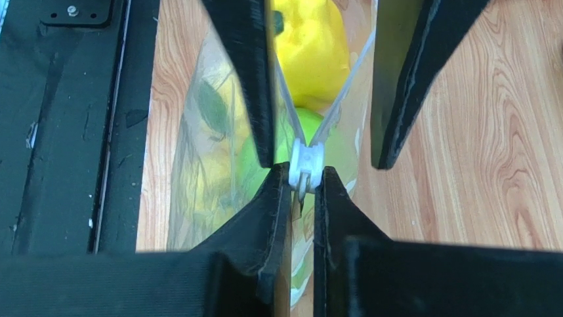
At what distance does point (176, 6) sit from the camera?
46.2 cm

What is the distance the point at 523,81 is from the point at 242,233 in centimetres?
46.0

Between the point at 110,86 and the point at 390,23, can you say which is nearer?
the point at 390,23

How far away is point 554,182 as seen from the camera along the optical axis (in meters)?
0.41

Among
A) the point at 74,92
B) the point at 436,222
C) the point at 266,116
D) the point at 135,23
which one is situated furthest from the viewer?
the point at 135,23

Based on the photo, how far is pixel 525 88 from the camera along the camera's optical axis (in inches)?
17.48

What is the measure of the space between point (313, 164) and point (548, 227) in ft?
1.19

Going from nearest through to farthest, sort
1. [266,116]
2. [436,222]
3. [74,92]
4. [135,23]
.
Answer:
1. [266,116]
2. [436,222]
3. [74,92]
4. [135,23]

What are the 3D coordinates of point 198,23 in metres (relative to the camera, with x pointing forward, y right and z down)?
(0.455, -0.090, -0.147)

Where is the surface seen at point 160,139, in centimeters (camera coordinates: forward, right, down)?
(41.1, -11.6, -1.9)

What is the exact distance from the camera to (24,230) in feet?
1.24

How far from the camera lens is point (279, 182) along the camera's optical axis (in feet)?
0.43

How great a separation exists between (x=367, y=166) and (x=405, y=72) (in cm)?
31.0

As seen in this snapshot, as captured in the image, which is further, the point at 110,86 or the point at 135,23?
the point at 135,23

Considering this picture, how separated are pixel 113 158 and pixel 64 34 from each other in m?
0.15

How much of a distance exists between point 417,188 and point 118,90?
31.4cm

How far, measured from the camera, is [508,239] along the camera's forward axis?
1.285 feet

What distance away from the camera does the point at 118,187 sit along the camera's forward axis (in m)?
0.40

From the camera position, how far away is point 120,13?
1.490 feet

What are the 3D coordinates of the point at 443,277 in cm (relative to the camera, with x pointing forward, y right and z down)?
(3.3, 1.3, 0.9)

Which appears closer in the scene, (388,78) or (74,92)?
(388,78)

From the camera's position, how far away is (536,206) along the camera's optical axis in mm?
403
